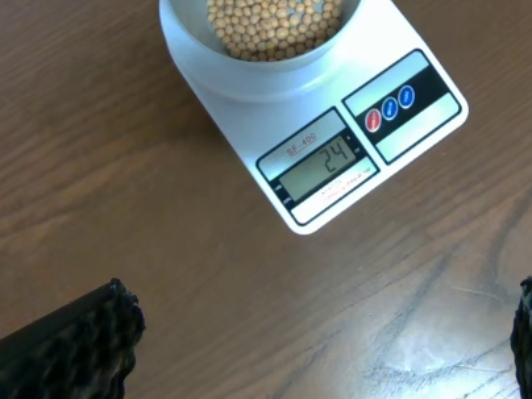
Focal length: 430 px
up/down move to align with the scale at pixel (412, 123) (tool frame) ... Down: 3.5 cm.
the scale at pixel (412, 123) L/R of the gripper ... Right.
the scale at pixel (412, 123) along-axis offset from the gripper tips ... 21.0 cm.
